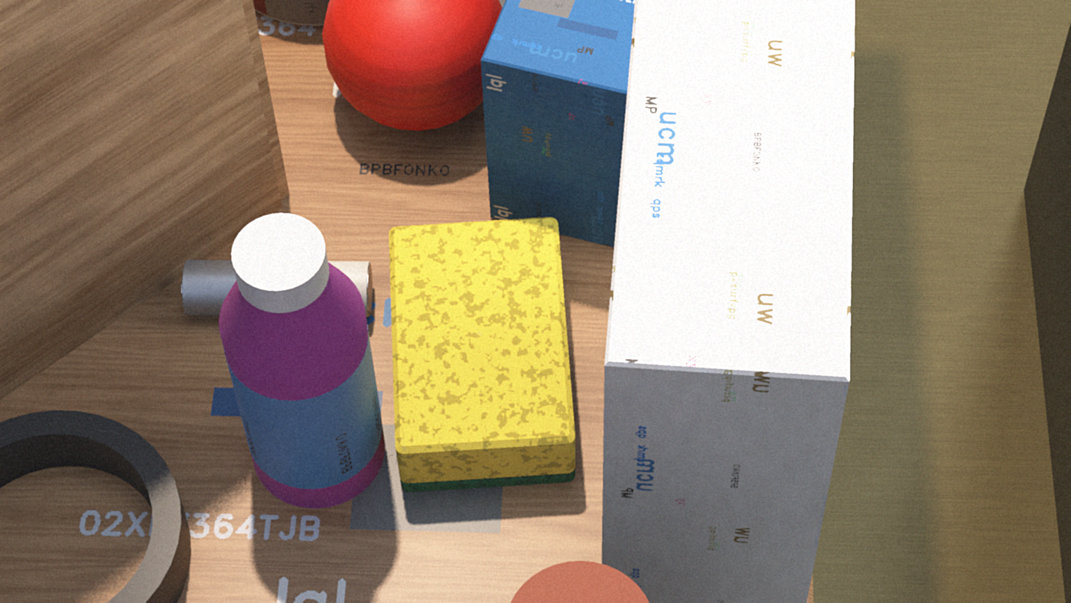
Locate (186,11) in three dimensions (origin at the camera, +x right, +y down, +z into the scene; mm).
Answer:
(-119, -99, 759)

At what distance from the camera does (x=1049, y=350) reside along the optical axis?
1.70 metres

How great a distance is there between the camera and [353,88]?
2.837 ft

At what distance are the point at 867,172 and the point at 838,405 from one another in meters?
1.36

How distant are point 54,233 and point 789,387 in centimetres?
38.2

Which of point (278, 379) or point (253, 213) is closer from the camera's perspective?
point (278, 379)

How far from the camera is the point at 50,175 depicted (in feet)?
2.52

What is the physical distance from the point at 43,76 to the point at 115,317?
14.5 cm

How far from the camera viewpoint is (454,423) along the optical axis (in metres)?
0.79

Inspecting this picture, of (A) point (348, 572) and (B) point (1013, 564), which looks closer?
(A) point (348, 572)

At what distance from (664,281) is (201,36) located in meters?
0.33

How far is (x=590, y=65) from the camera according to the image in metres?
0.79

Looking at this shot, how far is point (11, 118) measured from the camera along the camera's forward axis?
0.73 meters

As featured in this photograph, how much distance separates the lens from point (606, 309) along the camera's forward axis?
852mm

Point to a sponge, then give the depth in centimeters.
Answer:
(480, 355), 80.4 centimeters

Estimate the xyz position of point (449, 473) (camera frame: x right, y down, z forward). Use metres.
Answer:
(-0.031, 0.062, 0.799)

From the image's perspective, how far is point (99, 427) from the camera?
80.0 centimetres

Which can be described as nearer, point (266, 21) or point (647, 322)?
point (647, 322)
